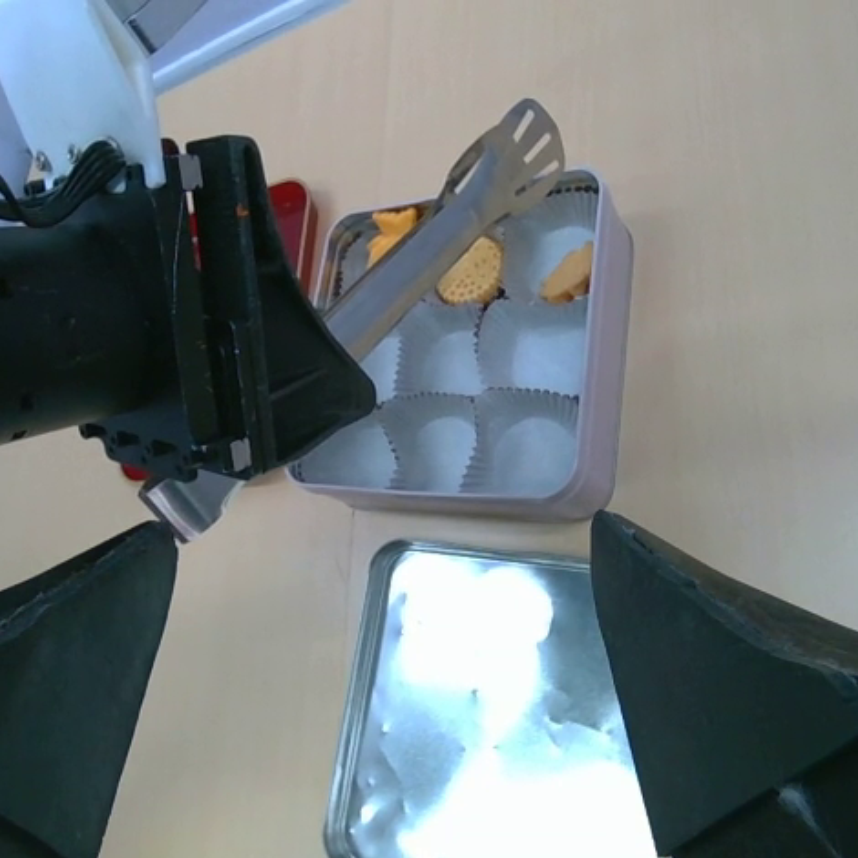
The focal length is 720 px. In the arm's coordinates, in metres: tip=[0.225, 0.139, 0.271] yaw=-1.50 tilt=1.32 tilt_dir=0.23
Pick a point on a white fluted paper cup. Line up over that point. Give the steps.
White fluted paper cup: at (524, 455)
Spot straight below the gripper: (676, 654)
Gap right in the picture ≈ -0.061 m
Gap up in the picture ≈ 0.111 m
Picture right, in the arm's axes = (cos(yaw), sin(yaw)) = (cos(-1.50), sin(-1.50)) = (0.071, -0.997)
Picture up, in the arm's axes = (-sin(yaw), cos(yaw)) = (0.997, 0.071)
Move = gap right × picture right + gap up × picture up = -0.061 × (0.071, -0.997) + 0.111 × (0.997, 0.071) = (0.106, 0.069) m
Target = tip + move = (0.225, 0.139) + (0.106, 0.069) = (0.331, 0.208) m
Distance to move = √(0.106² + 0.069²) = 0.126 m
Lined up to begin with (within 0.02 m)? 0.126 ≥ 0.02, so no
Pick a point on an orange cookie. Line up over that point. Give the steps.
Orange cookie: at (471, 282)
Spot straight below the gripper: (676, 654)
Gap right in the picture ≈ -0.080 m
Gap up in the picture ≈ 0.223 m
Picture right, in the arm's axes = (cos(yaw), sin(yaw)) = (cos(-1.50), sin(-1.50)) = (0.071, -0.997)
Picture up, in the arm's axes = (-sin(yaw), cos(yaw)) = (0.997, 0.071)
Move = gap right × picture right + gap up × picture up = -0.080 × (0.071, -0.997) + 0.223 × (0.997, 0.071) = (0.217, 0.096) m
Target = tip + move = (0.225, 0.139) + (0.217, 0.096) = (0.442, 0.235) m
Distance to move = √(0.217² + 0.096²) = 0.237 m
Lined up to begin with (within 0.02 m)? 0.237 ≥ 0.02, so no
